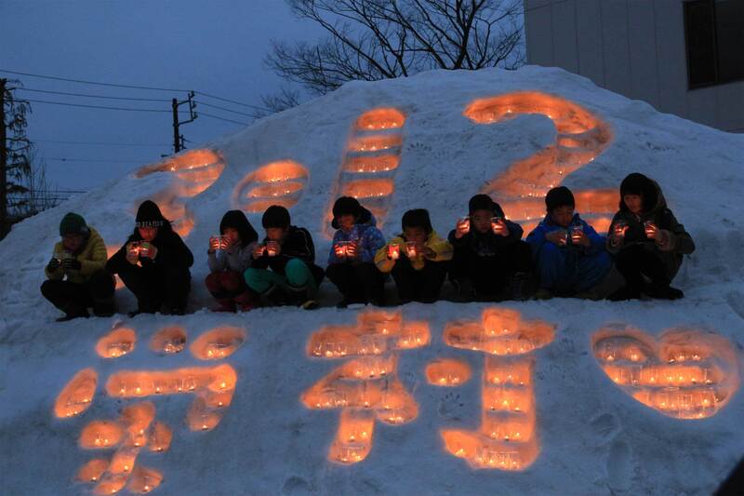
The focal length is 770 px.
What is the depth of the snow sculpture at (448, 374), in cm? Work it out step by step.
Opposite edges: (425, 372), (471, 372)
Real span ≈ 28.4 cm
Span in pixels = 471 − 425 = 46 px
Distance = focal length × real span / span in pixels = 770 × 28.4 / 46 = 475.4 cm
